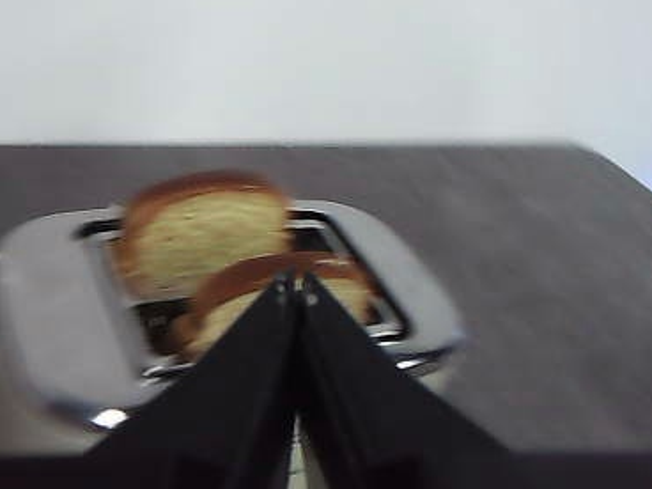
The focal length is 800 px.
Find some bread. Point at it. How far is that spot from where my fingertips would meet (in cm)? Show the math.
Where the fingertips would meet: at (301, 330), depth ≈ 12.3 cm
Bread: at (194, 225), depth ≈ 43.7 cm
Ahead = object depth − fingertip depth = 43.7 − 12.3 = 31.4 cm
Right of the fingertips ≈ -5.6 cm
Down from the fingertips ≈ 1.8 cm
Total distance = √(ahead² + right² + down²) = √(31.4² + (-5.6)² + 1.8²) = 31.9 cm
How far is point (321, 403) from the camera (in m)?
0.096
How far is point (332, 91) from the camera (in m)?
0.992
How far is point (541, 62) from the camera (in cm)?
112.8
